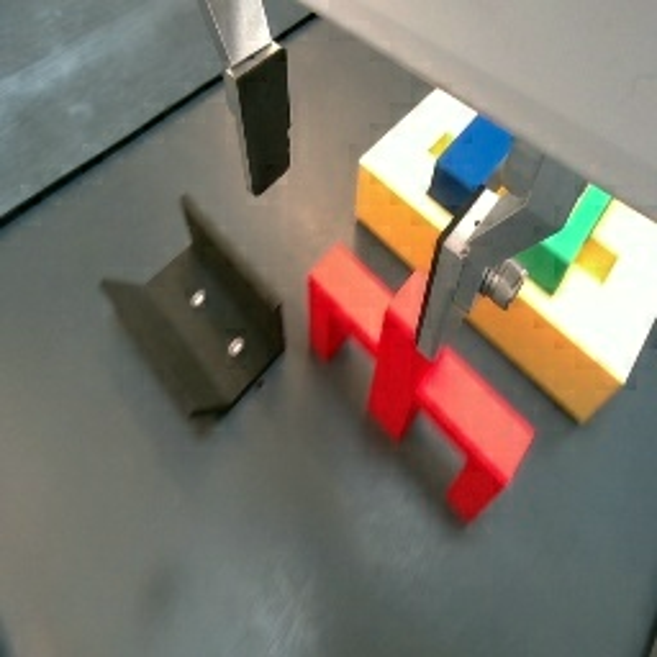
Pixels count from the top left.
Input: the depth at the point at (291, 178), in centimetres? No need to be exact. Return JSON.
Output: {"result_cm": 41}
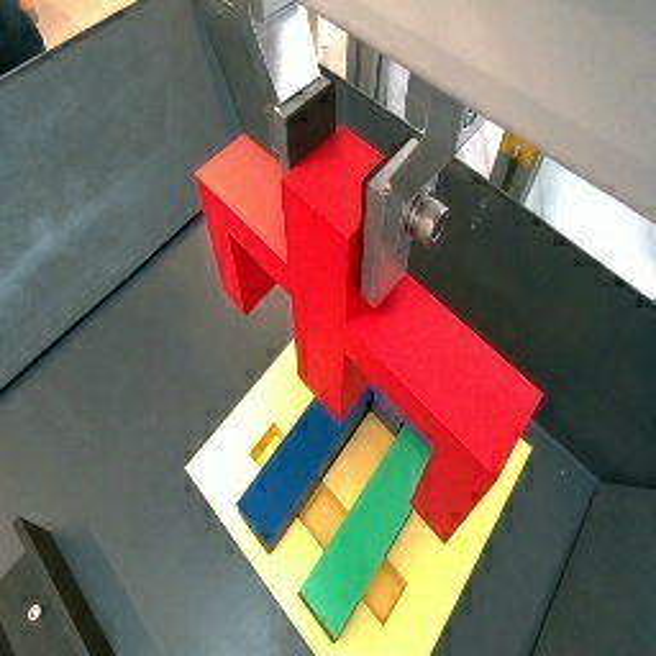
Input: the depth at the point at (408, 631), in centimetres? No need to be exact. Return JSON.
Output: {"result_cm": 31}
